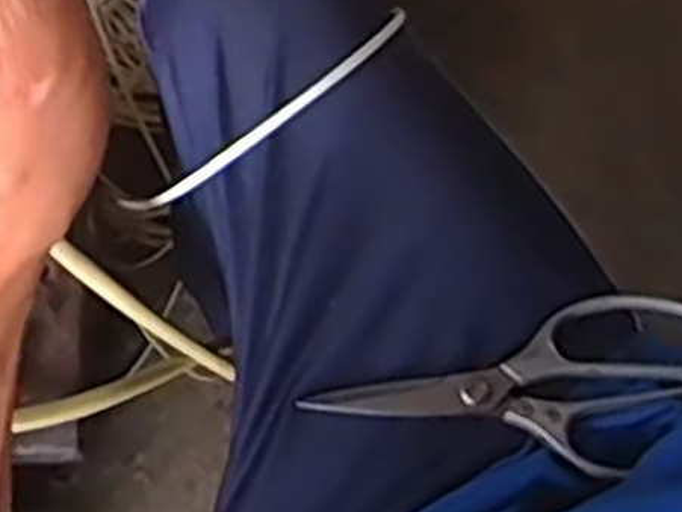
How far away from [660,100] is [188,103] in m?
0.590

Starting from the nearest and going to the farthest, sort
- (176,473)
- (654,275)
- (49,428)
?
(49,428), (176,473), (654,275)

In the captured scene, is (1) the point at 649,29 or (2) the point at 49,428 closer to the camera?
(2) the point at 49,428

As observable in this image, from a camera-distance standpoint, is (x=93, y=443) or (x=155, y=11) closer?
(x=155, y=11)

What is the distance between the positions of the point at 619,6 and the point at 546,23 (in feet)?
0.206

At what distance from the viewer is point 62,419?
553 mm

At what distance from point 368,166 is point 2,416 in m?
0.336

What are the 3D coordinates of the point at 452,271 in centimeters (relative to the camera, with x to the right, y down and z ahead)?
(5.4, 0.7, 57.5)

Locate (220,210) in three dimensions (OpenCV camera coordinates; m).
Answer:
(-0.061, -0.023, 0.584)

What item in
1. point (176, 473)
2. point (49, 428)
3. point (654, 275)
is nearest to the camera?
point (49, 428)

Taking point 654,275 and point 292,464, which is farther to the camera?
point 654,275

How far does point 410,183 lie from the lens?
57.5cm

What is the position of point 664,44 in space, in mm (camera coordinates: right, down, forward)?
(282, -186, 1034)

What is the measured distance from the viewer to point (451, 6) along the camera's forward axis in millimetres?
1045

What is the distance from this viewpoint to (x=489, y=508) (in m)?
0.521

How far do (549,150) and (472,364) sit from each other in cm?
53.2

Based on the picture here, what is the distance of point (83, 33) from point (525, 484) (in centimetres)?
38.4

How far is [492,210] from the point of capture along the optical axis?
1.938 ft

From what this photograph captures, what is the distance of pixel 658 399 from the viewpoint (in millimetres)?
550

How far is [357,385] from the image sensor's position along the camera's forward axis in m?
0.569

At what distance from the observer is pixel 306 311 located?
57.2 centimetres

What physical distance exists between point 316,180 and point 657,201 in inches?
22.46

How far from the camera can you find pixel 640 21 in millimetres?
1031
